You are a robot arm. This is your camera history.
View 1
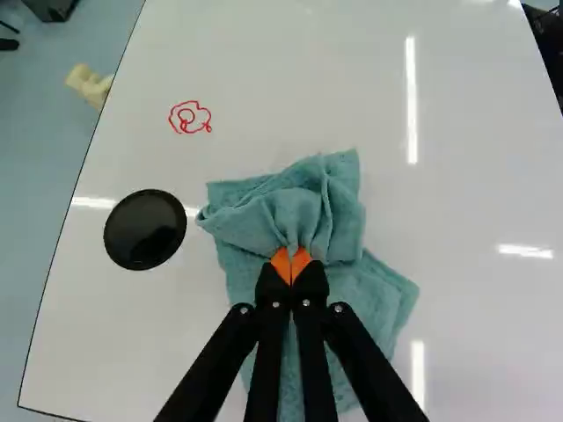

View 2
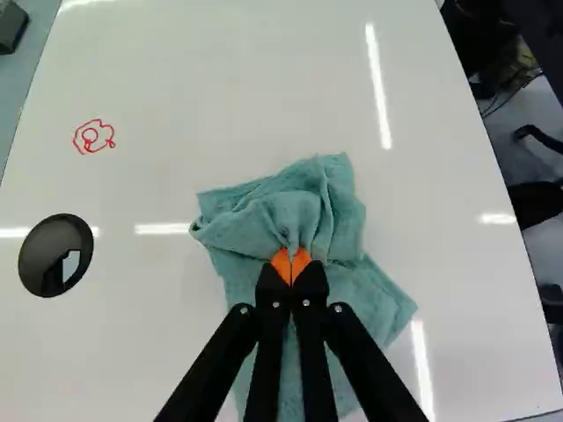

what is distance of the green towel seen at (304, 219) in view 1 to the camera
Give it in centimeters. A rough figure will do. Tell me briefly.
It's 17 cm away.
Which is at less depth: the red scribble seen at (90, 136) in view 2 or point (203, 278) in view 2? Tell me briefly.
Point (203, 278) in view 2, by the look of it.
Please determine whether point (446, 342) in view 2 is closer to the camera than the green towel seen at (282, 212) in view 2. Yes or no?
No.
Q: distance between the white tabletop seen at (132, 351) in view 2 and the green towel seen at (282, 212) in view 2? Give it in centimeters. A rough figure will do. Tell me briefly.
I'd say 20 cm.
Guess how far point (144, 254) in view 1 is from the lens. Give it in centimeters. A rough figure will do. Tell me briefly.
Point (144, 254) in view 1 sits about 22 cm away.
